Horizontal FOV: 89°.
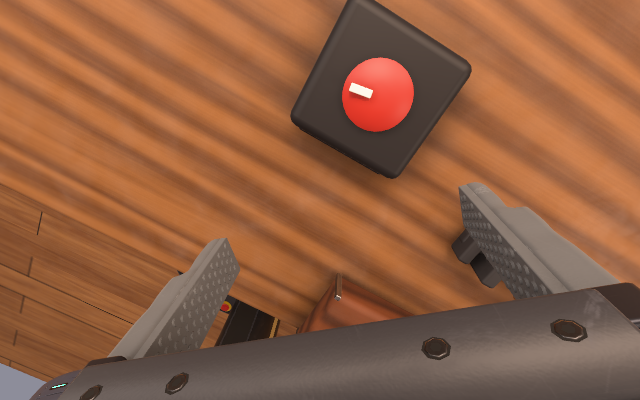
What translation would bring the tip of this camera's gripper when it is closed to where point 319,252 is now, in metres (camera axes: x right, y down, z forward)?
(-0.010, 0.060, 0.304)

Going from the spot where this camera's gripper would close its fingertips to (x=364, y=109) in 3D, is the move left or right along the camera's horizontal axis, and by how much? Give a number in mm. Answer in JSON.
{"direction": "right", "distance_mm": 34}

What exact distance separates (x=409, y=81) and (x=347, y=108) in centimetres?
6.4

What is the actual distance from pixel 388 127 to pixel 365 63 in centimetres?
6.6

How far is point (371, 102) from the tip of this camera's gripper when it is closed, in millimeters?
199

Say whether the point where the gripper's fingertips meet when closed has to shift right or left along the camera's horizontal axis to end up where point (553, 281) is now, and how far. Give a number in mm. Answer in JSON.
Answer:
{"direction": "right", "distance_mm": 47}

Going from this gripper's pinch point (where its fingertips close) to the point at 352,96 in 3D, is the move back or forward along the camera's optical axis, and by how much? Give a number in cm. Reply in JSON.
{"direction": "forward", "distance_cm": 16.3}

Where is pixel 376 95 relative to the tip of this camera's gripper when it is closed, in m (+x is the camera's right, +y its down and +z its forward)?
(0.045, -0.116, 0.158)

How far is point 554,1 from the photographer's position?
32.3cm

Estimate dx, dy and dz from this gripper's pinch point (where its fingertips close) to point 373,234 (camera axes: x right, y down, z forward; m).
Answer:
(0.063, 0.032, 0.286)

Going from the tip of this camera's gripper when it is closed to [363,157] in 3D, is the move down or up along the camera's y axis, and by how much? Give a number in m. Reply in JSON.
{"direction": "up", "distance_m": 0.061}

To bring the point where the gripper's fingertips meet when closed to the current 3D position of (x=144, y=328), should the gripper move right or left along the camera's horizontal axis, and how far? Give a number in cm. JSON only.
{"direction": "left", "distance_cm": 6.7}

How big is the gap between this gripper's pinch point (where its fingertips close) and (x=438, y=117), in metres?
0.229

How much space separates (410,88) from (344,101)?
0.065 metres

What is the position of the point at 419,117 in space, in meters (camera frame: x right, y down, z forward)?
(0.101, -0.084, 0.328)

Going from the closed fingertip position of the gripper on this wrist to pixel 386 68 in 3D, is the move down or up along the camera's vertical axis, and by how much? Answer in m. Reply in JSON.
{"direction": "up", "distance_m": 0.139}

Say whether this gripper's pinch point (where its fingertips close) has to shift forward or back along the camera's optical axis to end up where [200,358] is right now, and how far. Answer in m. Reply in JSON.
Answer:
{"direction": "back", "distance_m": 0.086}

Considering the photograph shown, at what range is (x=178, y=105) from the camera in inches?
15.50

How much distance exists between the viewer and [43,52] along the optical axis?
382mm

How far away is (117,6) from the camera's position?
1.169 ft
